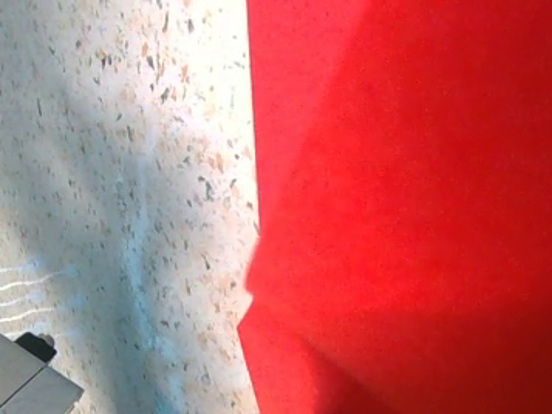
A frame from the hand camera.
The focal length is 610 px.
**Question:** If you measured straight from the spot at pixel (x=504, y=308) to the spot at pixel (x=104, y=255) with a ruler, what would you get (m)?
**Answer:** Around 0.133 m

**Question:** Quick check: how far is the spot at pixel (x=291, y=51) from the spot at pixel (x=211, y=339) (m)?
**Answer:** Around 0.065 m

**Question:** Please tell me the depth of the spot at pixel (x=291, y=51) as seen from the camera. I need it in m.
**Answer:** Around 0.083 m

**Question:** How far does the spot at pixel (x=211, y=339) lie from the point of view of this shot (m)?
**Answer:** Around 0.125 m

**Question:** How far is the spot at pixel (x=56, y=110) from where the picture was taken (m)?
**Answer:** Around 0.184 m

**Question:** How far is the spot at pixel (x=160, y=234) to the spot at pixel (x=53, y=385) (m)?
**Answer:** Around 0.039 m

